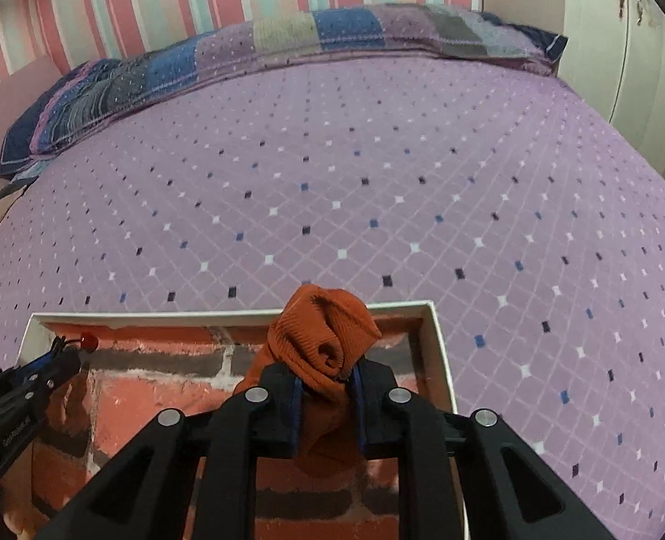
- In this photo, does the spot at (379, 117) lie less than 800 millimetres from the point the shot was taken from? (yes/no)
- Yes.
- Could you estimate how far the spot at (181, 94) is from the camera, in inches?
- 22.1 inches.
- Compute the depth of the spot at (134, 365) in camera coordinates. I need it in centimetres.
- 15.6 centimetres.
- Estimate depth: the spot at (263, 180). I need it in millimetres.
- 260 millimetres.
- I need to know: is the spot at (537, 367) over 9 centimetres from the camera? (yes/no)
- Yes.
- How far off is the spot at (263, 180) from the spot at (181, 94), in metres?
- 0.577 metres.
